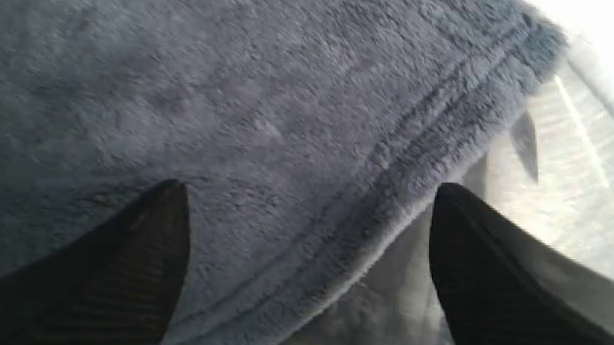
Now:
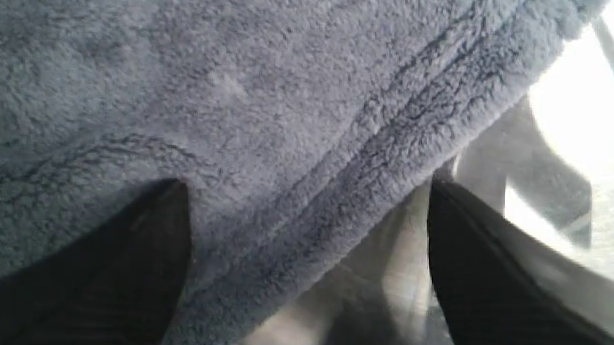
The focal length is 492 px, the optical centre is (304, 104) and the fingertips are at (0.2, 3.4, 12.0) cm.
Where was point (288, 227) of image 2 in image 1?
[323, 250]
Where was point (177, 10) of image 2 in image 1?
[229, 71]
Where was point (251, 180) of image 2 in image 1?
[288, 206]
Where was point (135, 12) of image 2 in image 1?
[195, 72]
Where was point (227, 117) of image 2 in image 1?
[267, 155]
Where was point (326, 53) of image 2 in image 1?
[345, 105]
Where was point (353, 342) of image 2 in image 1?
out of view
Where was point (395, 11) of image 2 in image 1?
[398, 73]
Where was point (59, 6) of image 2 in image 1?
[137, 67]
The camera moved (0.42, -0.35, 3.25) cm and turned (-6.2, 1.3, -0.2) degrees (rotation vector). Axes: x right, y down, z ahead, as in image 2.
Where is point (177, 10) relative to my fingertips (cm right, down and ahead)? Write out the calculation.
In image 1: (229, 71)
Lens distortion: small
Corrected for the turn = (229, 71) rotated by (6.2, -1.3, 0.2) degrees = (217, 16)
Shift in x = 217 - 177 = 40 px
Pixels from centre = 217 - 304 = -87 px
Depth = (focal length * move right - pixels from centre * move ahead) / shift = (492 * 0.42 - (-87) * 3.25) / 40 = (206.64 - (-282.75)) / 40 = 489.39 / 40 = 12.2 cm
Right of the camera = (x - centre x) * depth / focal length = (177 - 304) * 12.2 / 492 = -3.1 cm
Down from the camera = (y - centre y) * depth / focal length = (10 - 104) * 12.2 / 492 = -2.3 cm
From the fingertips = (right, down, depth) - fingertips = (-3.1, -2.3, 12.2) - (0.2, 3.4, 12.0) = (-3.3, -5.7, 0.2) cm
Would closing now pinch that exact spot? no
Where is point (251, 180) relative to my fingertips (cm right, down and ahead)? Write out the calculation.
In image 1: (288, 206)
Lens distortion: small
Corrected for the turn = (288, 206) rotated by (6.2, -1.3, 0.2) degrees = (277, 151)
Shift in y = 151 - 180 = -29 px
Pixels from centre = 151 - 104 = 47 px
Depth = (focal length * move down - pixels from centre * move ahead) / shift = (492 * (-0.35) - 47 * 3.25) / (-29) = (-172.2 - 152.75) / (-29) = -324.95 / (-29) = 11.2 cm
Right of the camera = (x - centre x) * depth / focal length = (251 - 304) * 11.2 / 492 = -1.2 cm
Down from the camera = (y - centre y) * depth / focal length = (180 - 104) * 11.2 / 492 = 1.7 cm
From the fingertips = (right, down, depth) - fingertips = (-1.2, 1.7, 11.2) - (0.2, 3.4, 12.0) = (-1.4, -1.7, -0.8) cm
Would closing now pinch that exact spot? maybe
